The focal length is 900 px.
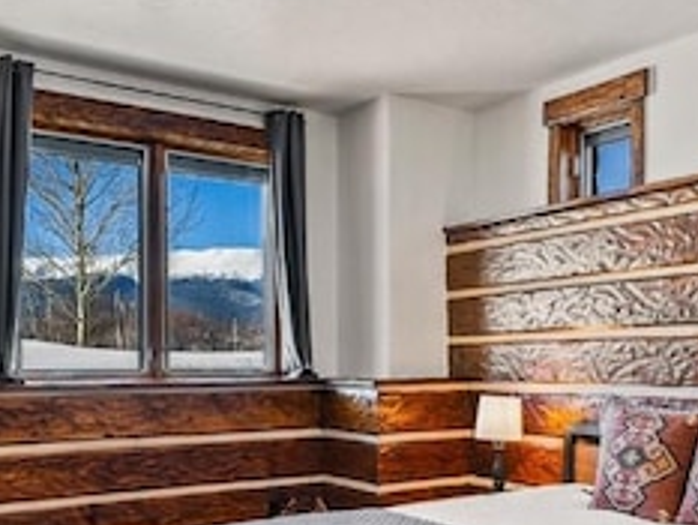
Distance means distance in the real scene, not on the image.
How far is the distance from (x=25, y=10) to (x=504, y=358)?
9.39 ft

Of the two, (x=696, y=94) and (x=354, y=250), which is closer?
(x=696, y=94)

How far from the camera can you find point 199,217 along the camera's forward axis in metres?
5.66

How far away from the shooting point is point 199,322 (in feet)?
18.3

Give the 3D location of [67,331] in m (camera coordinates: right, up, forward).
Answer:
(-1.49, -0.40, 5.20)

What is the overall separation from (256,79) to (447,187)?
1275 millimetres

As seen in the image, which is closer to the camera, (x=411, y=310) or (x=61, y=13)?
(x=61, y=13)

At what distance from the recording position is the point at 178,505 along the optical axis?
4952mm

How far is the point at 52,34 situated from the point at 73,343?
158 centimetres

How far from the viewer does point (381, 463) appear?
16.4ft

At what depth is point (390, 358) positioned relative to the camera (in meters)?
5.37

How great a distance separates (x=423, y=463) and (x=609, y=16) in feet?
8.58

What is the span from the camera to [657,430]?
3.33m

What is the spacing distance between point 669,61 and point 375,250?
6.71 feet

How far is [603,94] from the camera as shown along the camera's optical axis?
4.71 meters

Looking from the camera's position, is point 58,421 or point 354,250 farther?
point 354,250

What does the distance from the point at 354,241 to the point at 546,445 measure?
73.8 inches

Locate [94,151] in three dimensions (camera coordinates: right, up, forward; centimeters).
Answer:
(-136, 58, 540)

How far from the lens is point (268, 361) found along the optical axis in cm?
572

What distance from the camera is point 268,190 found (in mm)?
5785

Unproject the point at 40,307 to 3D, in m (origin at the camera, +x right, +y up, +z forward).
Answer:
(-1.60, -0.27, 5.12)
